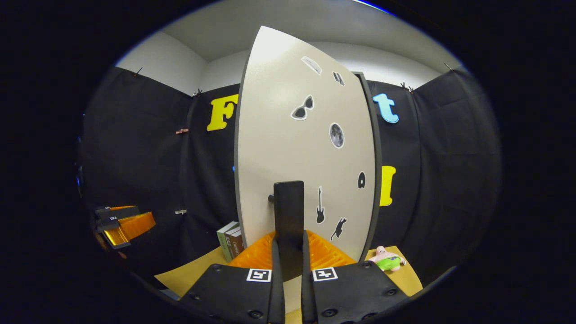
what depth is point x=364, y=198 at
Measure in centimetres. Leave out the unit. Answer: 25.2
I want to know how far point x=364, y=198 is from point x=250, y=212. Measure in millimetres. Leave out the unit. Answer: 226
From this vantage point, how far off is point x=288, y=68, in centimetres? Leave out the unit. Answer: 16.0
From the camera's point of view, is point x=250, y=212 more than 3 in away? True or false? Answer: True
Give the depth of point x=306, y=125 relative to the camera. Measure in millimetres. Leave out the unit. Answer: 173
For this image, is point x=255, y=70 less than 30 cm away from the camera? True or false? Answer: True
